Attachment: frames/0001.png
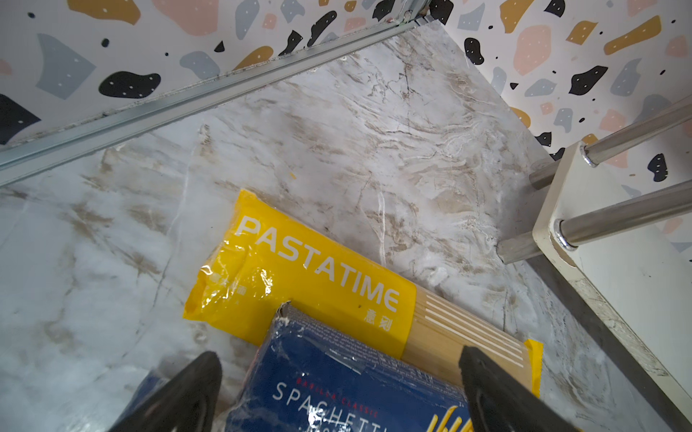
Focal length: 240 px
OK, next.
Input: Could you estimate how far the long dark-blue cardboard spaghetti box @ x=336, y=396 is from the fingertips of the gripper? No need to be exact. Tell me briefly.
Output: Something like 2 in.
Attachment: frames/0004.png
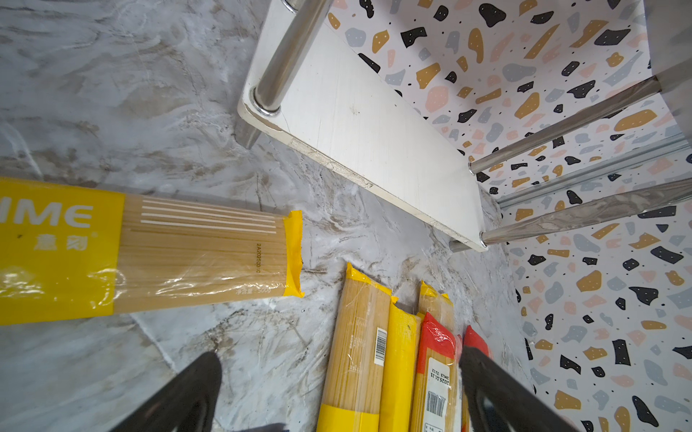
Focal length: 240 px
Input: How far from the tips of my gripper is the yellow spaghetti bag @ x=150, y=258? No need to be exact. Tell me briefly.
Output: About 7 in straight-line.
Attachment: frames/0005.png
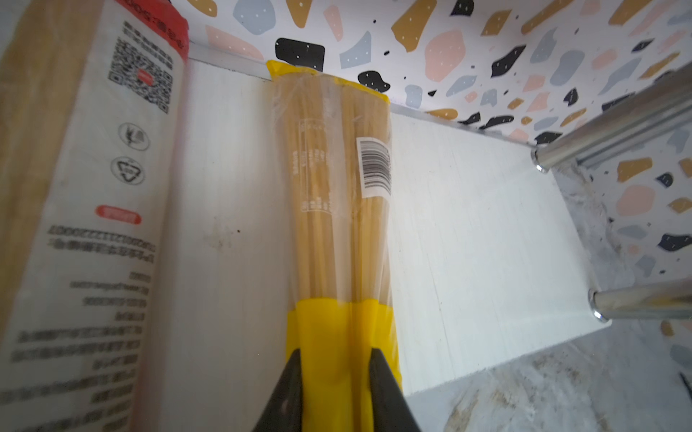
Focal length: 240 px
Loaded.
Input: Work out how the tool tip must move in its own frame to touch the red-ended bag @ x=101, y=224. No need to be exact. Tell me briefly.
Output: I'd say 3 in to the left, 2 in up and 1 in forward.
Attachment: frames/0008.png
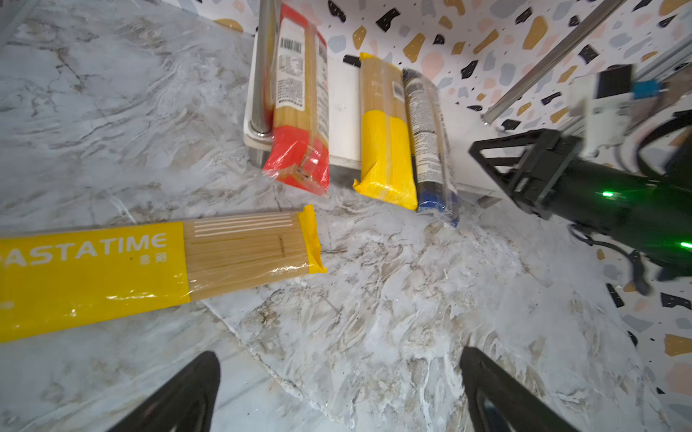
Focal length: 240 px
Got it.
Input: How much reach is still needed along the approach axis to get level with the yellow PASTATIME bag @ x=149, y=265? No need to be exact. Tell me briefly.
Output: That'd be 5 in.
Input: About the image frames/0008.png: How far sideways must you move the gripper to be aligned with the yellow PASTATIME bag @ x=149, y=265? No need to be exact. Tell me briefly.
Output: I'd say 7 in to the left.
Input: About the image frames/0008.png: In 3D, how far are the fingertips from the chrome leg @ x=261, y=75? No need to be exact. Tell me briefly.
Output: I'd put it at 10 in.
